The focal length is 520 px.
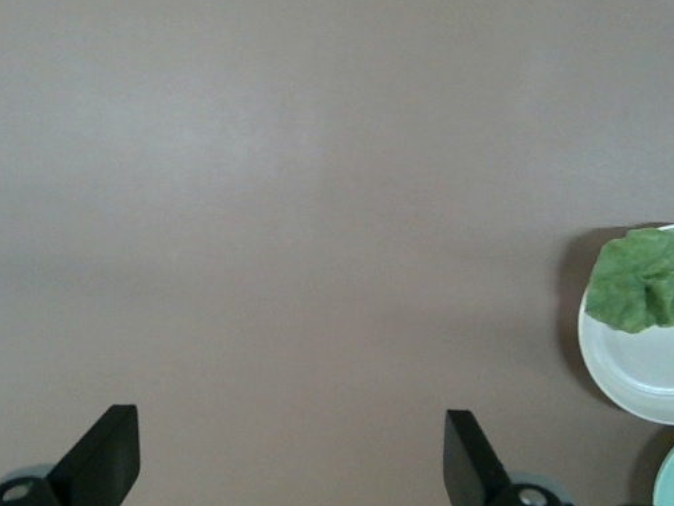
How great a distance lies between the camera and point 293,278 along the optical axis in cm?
54.8

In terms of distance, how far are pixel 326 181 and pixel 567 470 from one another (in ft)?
1.288

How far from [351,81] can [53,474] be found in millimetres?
468

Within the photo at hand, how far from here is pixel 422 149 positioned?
0.524 meters

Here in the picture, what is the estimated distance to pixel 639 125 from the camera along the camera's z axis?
50.8 centimetres

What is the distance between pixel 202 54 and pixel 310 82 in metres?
0.117

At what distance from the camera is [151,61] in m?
0.531

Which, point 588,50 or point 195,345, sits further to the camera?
point 195,345

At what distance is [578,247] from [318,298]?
0.267 meters

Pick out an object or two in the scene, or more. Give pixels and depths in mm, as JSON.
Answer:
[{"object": "lettuce", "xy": [643, 285], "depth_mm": 511}]

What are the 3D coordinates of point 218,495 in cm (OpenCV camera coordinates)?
(-13.3, 27.1, 58.2)

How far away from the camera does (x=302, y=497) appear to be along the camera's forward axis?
576mm

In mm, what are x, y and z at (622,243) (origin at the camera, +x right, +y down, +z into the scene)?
(267, -9, 490)

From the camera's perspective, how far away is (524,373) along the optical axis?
544mm

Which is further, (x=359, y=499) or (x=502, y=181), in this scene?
(x=359, y=499)

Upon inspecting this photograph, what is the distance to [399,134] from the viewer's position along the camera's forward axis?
20.60 inches

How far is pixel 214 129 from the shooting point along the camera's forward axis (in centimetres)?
53.5
